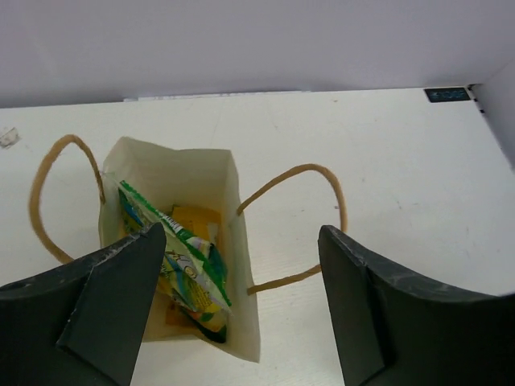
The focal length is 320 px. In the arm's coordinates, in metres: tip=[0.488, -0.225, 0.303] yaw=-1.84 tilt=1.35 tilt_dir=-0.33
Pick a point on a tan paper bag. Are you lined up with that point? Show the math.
Tan paper bag: pixel (194, 177)
Going straight down, the gripper lands at: (215, 273)
Gap right in the picture ≈ -0.021 m
Gap up in the picture ≈ 0.084 m
Picture right, in the arm's axes = (cos(yaw), sin(yaw)) = (cos(-1.84), sin(-1.84)) = (-0.266, -0.964)
Picture up, in the arm's axes = (-sin(yaw), cos(yaw)) = (0.964, -0.266)
Move = gap right × picture right + gap up × picture up = -0.021 × (-0.266, -0.964) + 0.084 × (0.964, -0.266) = (0.087, -0.002) m
Target = tip + move = (0.488, -0.225) + (0.087, -0.002) = (0.575, -0.227) m
Distance to move = √(0.087² + (-0.002)²) = 0.087 m
Lined up (within 0.02 m)? 0.087 ≥ 0.02, so no
